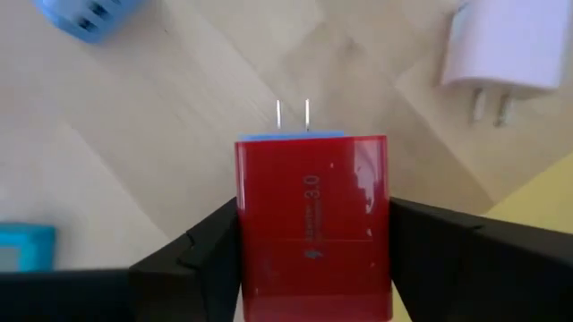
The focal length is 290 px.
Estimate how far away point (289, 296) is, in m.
0.08
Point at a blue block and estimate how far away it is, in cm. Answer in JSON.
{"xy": [89, 18], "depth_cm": 13.1}
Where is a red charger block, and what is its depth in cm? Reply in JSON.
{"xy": [312, 223], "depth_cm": 8.3}
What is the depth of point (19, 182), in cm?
15.6
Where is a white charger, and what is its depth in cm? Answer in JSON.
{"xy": [518, 45], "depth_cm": 11.9}
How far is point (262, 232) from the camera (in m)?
0.08
